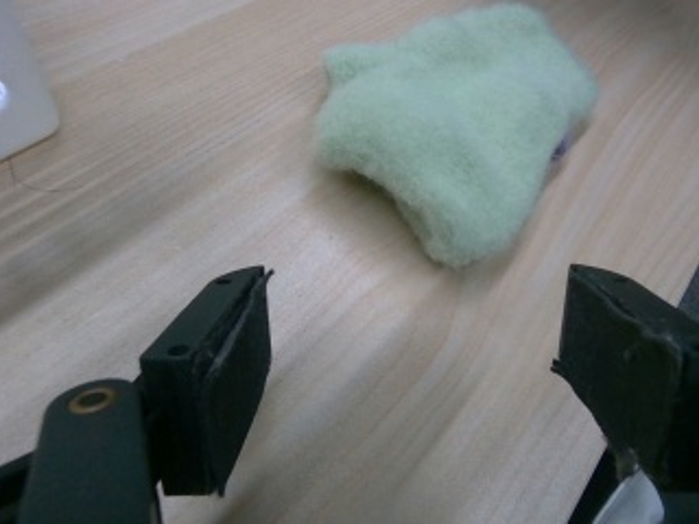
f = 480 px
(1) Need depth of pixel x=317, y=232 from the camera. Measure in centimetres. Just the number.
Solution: 14.0
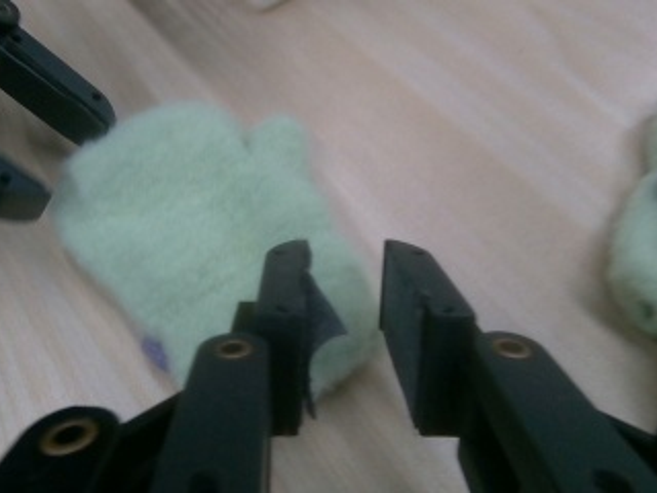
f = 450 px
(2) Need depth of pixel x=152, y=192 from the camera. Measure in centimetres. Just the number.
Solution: 14.1
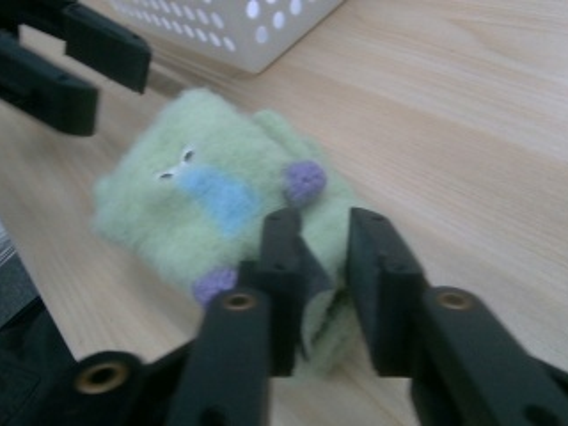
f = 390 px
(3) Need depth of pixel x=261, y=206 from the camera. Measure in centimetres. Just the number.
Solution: 10.3
